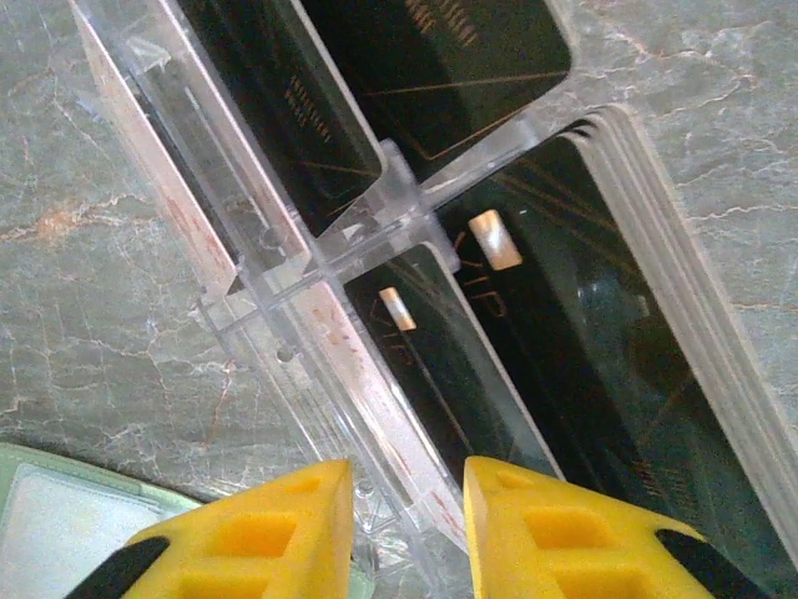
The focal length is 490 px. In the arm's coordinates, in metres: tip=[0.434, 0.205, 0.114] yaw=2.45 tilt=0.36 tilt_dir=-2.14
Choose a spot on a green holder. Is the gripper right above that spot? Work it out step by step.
Green holder: pixel (50, 518)
Where the gripper would land: (416, 364)
Error right in the image ~ -0.142 m
Error up in the image ~ -0.060 m
Image right, in the arm's axes = (cos(yaw), sin(yaw)) = (cos(2.45), sin(2.45)) = (-0.770, 0.638)
Image up, in the arm's axes = (-sin(yaw), cos(yaw)) = (-0.638, -0.770)
Move = error right * image right + error up * image up = -0.142 * (-0.770, 0.638) + (-0.060) * (-0.638, -0.770) = (0.148, -0.044) m
Goal = tip + move = (0.434, 0.205) + (0.148, -0.044) = (0.582, 0.161) m
Distance to move = sqrt(0.148**2 + (-0.044)**2) = 0.154 m
Lined up (within 0.02 m)? 0.154 >= 0.02, so no
